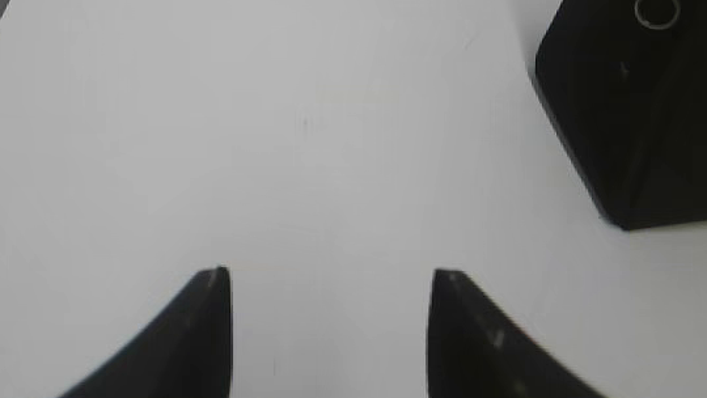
How deep is the black bag near (634, 64) relative to the fingertips, in the gripper's pointing direction?
about 0.247 m
The black bag near (634, 64) - right of the hand or not? (yes/no)
yes
